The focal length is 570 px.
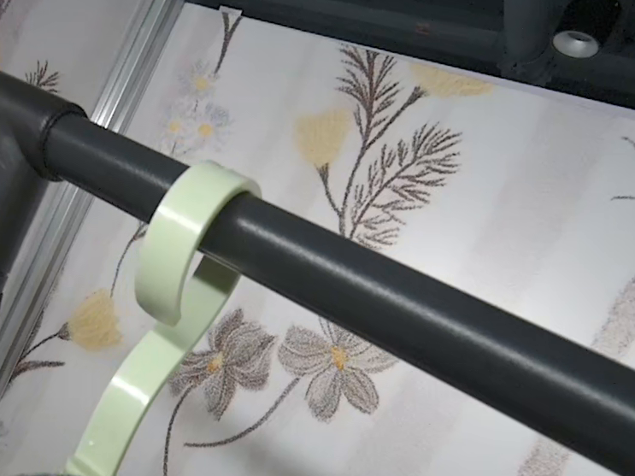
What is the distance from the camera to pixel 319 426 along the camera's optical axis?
0.552m

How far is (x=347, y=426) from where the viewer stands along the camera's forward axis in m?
0.546

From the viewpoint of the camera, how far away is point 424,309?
13.7cm

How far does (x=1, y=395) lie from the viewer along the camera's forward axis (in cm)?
64.4

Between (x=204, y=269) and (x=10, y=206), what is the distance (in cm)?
6.7

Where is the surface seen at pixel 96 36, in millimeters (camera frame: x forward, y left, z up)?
(642, 250, 214)

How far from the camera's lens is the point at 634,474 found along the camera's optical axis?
0.129 meters

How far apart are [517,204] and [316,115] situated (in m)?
0.204

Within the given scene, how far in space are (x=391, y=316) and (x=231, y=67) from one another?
0.591 metres

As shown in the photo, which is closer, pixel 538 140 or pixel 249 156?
pixel 538 140

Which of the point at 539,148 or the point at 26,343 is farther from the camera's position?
the point at 26,343

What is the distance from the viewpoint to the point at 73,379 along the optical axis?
0.628 meters

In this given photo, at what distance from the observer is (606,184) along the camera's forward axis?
0.559m

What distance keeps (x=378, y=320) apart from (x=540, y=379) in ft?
0.107

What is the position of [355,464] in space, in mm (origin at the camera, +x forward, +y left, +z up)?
(535, -31, -193)

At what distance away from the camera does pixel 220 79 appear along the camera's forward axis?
68.1 centimetres

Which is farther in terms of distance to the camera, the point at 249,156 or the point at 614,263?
the point at 249,156

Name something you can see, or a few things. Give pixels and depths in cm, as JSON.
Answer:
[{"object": "green hook", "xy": [126, 400], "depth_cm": 14.5}]
